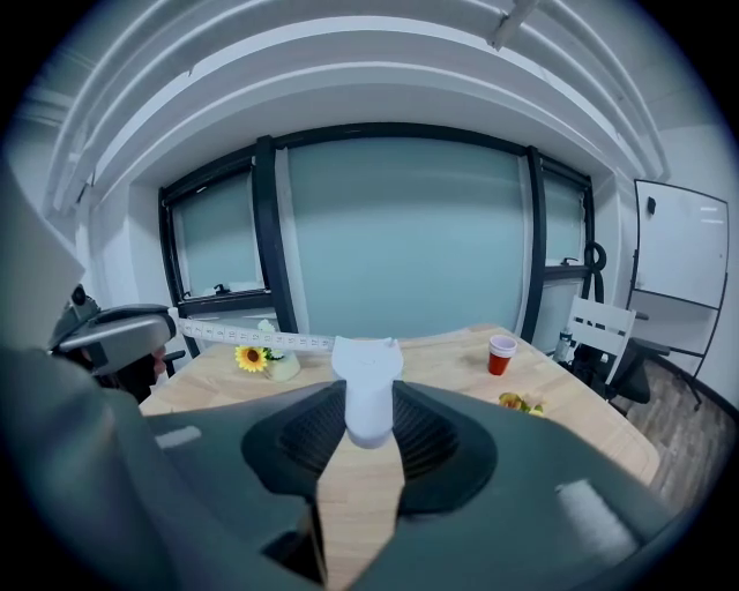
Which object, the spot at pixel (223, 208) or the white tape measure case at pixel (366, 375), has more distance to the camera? The spot at pixel (223, 208).
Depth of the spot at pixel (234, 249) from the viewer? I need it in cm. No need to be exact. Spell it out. Eighty-eight centimetres.
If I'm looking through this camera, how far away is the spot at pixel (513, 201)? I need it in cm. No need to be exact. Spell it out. Eighty-five centimetres.
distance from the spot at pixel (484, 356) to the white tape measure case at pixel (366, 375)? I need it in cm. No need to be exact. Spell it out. Fifty-six centimetres.
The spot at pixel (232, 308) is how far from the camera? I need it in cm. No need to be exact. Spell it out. Ninety-one centimetres.
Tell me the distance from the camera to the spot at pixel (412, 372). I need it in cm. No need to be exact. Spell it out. Forty-eight centimetres.
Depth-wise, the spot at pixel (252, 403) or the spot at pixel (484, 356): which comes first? The spot at pixel (252, 403).
